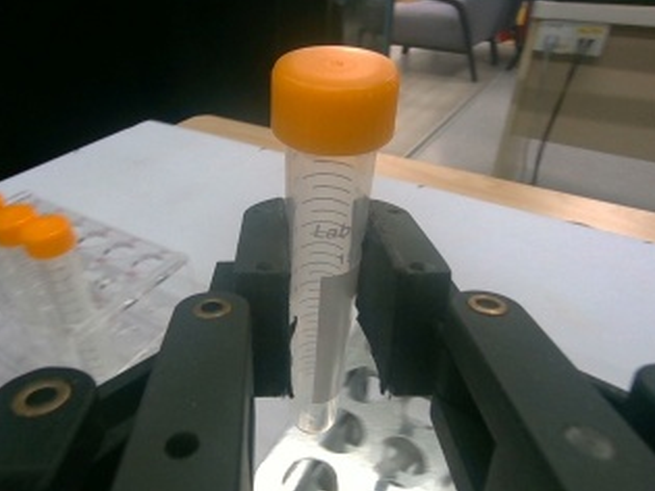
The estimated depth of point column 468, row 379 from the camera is 65 millimeters.
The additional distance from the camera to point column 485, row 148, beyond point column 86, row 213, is 1912 millimeters.
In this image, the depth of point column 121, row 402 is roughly 60 millimeters.
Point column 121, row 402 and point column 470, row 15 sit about 3662 millimeters from each other.
